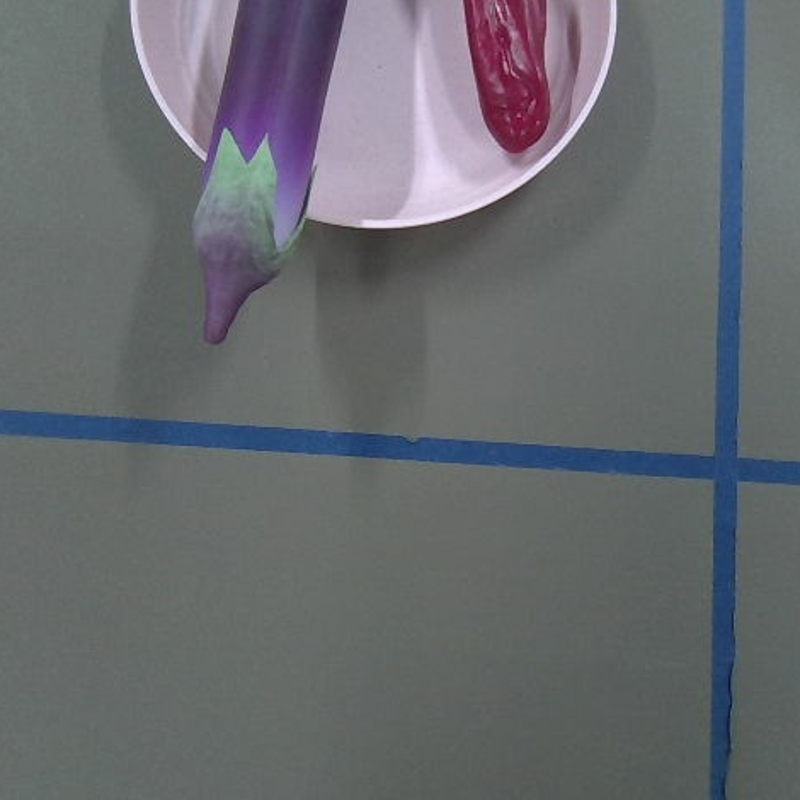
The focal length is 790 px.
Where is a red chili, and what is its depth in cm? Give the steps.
Position in the image: (506, 12)
Edges: (474, 68), (544, 66)
Apparent span = sqrt((544 - 474)^2 + (68 - 66)^2) = 70 px
True span: about 2.9 cm
Depth = focal length * true span / apparent span = 790 * 2.9 / 70 = 32.7 cm
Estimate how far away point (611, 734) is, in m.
0.322
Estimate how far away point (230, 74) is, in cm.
28.9
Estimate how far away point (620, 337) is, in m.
0.342
